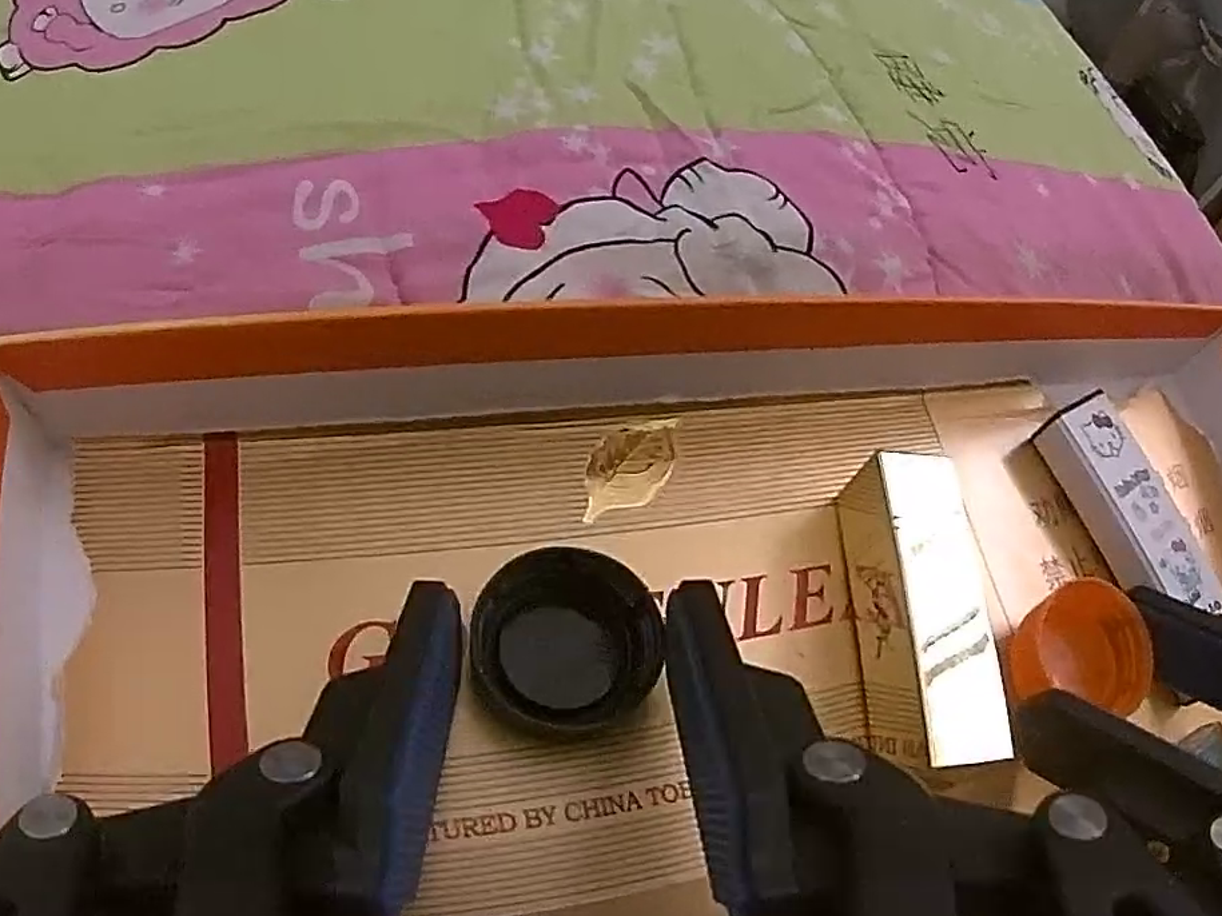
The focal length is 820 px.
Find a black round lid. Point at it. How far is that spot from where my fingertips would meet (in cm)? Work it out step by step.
Where the fingertips would meet: at (567, 607), depth ~ 13.1 cm
Black round lid: at (566, 632), depth ~ 12.8 cm
Ahead = object depth - fingertip depth = 12.8 - 13.1 = -0.3 cm
Right of the fingertips ~ 0.0 cm
Down from the fingertips ~ 0.3 cm
Total distance = sqrt(ahead**2 + right**2 + down**2) = sqrt((-0.3)**2 + 0.0**2 + 0.3**2) = 0.4 cm
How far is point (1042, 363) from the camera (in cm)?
17.3
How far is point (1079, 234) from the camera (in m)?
0.226
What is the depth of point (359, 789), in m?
0.075
